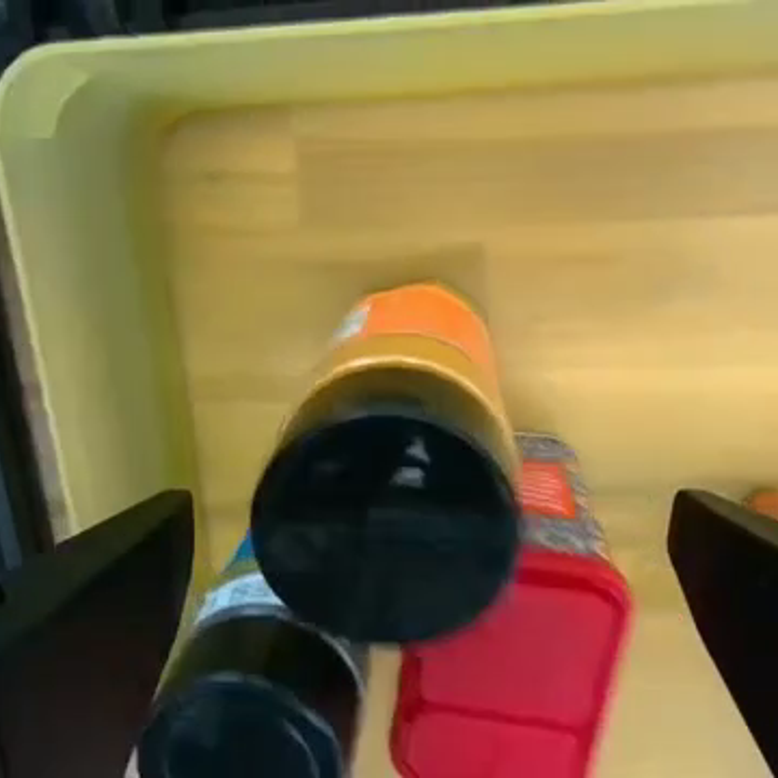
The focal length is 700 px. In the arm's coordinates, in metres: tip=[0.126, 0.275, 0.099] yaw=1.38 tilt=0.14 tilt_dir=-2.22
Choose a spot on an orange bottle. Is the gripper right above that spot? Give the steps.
Orange bottle: pixel (390, 463)
Spot straight below the gripper: (437, 517)
Gap right in the image ≈ -0.008 m
Gap up in the image ≈ 0.009 m
Image right, in the arm's axes = (cos(yaw), sin(yaw)) = (cos(1.38), sin(1.38)) = (0.190, 0.982)
Image up, in the arm's axes = (-sin(yaw), cos(yaw)) = (-0.982, 0.190)
Move = gap right × image right + gap up × image up = -0.008 × (0.190, 0.982) + 0.009 × (-0.982, 0.190) = (-0.010, -0.006) m
Target = tip + move = (0.126, 0.275) + (-0.010, -0.006) = (0.116, 0.269) m
Length of the move = √((-0.010)² + (-0.006)²) = 0.012 m
Lined up (within 0.02 m)? 0.012 < 0.02, so yes
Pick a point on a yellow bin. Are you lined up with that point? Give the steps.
Yellow bin: pixel (89, 284)
Spot straight below the gripper: (437, 517)
Gap right in the image ≈ -0.092 m
Gap up in the image ≈ 0.026 m
Image right, in the arm's axes = (cos(yaw), sin(yaw)) = (cos(1.38), sin(1.38)) = (0.190, 0.982)
Image up, in the arm's axes = (-sin(yaw), cos(yaw)) = (-0.982, 0.190)
Move = gap right × image right + gap up × image up = -0.092 × (0.190, 0.982) + 0.026 × (-0.982, 0.190) = (-0.043, -0.085) m
Target = tip + move = (0.126, 0.275) + (-0.043, -0.085) = (0.083, 0.190) m
Length of the move = √((-0.043)² + (-0.085)²) = 0.095 m
Lined up (within 0.02 m)? 0.095 ≥ 0.02, so no
